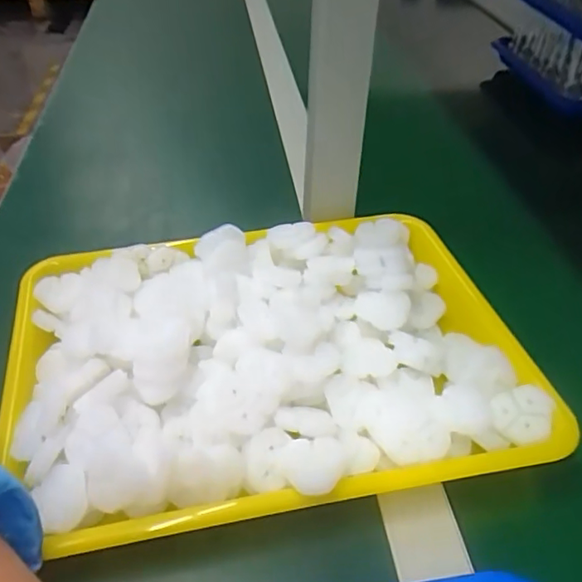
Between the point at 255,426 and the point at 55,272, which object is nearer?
the point at 255,426

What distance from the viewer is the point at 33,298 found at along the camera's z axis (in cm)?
40.5

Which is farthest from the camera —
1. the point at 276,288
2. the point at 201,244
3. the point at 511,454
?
the point at 201,244

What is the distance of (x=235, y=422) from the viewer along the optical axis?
32.8cm

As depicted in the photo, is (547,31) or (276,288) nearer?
(276,288)

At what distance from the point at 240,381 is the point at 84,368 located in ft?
0.340

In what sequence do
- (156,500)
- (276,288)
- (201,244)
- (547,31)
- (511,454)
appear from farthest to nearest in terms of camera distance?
(547,31), (201,244), (276,288), (511,454), (156,500)

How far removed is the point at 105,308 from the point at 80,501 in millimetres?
149

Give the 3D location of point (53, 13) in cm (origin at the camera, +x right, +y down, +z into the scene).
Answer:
(-95.7, -111.6, 227.1)

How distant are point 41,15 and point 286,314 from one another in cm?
252.9

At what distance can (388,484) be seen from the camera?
0.307 metres

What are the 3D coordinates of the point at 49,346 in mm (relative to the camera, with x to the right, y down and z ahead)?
(-165, 38, 378)

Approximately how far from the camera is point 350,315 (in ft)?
1.348

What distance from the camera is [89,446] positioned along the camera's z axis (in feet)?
1.006

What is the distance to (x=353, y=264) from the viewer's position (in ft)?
1.378

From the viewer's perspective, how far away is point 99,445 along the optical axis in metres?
0.306

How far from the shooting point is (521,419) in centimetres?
34.9

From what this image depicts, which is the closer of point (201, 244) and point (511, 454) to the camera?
point (511, 454)

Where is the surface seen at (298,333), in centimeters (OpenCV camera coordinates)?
(0.5, 2.7, 36.4)

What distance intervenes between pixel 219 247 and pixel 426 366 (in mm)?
171

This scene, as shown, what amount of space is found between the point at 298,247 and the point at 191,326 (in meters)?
0.108

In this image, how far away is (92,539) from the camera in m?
0.277

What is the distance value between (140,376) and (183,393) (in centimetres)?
2.8
